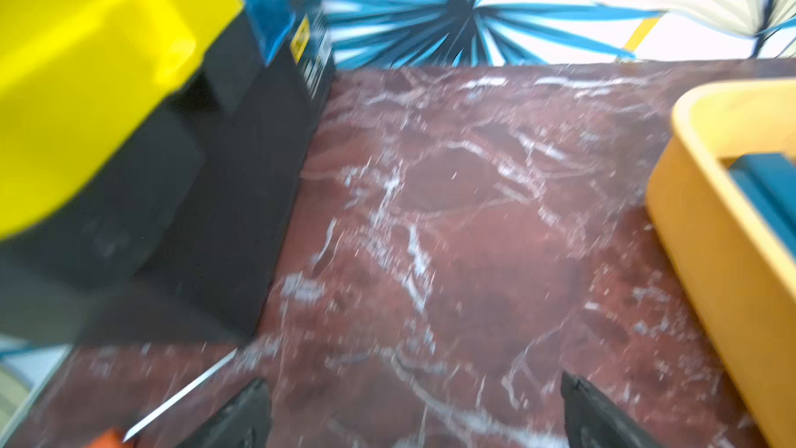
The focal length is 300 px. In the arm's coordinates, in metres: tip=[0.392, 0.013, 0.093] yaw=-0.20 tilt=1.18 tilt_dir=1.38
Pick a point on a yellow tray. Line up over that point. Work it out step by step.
Yellow tray: pixel (746, 280)
Where the gripper would land: (420, 428)
Error right in the picture ≈ 0.150 m
Error up in the picture ≈ 0.043 m
Picture right, in the arm's axes = (cos(yaw), sin(yaw)) = (cos(-0.20), sin(-0.20)) = (0.980, -0.199)
Picture up, in the arm's axes = (-sin(yaw), cos(yaw)) = (0.199, 0.980)
Move = error right * picture right + error up * picture up = 0.150 * (0.980, -0.199) + 0.043 * (0.199, 0.980) = (0.156, 0.012) m
Goal = tip + move = (0.392, 0.013) + (0.156, 0.012) = (0.548, 0.025) m
Length of the move = sqrt(0.156^2 + 0.012^2) = 0.156 m
Lined up before the move (within 0.02 m)? 0.156 >= 0.02, so no
